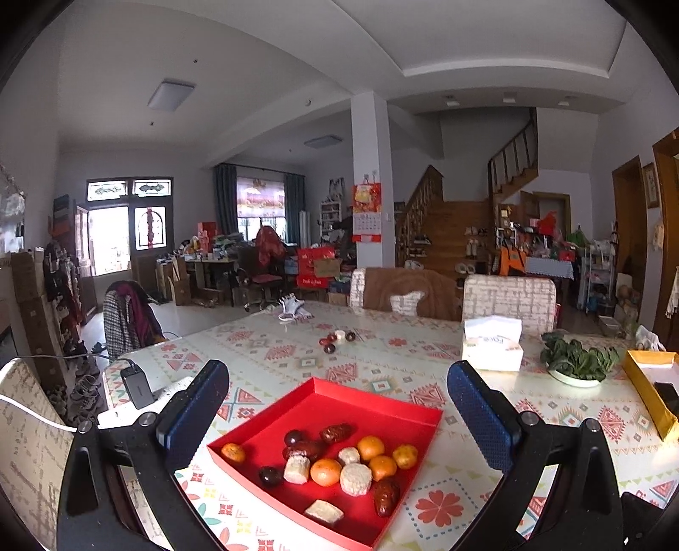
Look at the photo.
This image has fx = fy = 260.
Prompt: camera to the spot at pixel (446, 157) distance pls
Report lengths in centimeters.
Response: About 488.6 cm.

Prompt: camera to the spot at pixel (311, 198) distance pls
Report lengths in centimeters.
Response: About 754.4 cm.

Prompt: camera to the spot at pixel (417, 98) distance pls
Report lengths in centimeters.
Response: About 282.2 cm.

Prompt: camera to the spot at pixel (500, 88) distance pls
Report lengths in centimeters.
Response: About 207.0 cm.

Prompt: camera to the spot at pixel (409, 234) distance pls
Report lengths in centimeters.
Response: About 381.5 cm.

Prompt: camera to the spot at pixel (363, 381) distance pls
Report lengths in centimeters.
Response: About 48.7 cm.

